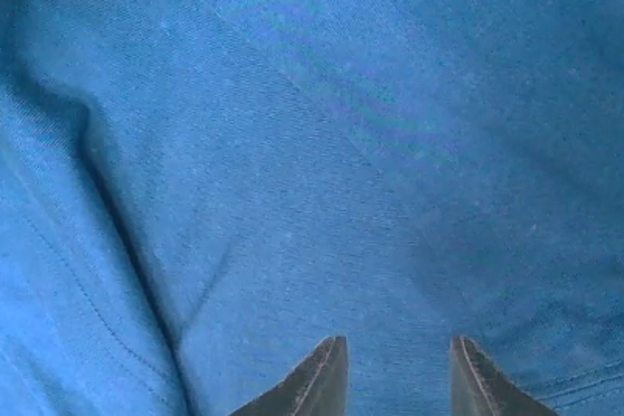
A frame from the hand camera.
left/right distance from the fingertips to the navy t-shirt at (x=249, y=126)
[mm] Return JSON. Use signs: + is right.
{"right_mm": -45}
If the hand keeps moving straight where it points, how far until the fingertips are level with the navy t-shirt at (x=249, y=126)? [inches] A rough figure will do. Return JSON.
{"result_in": 3}
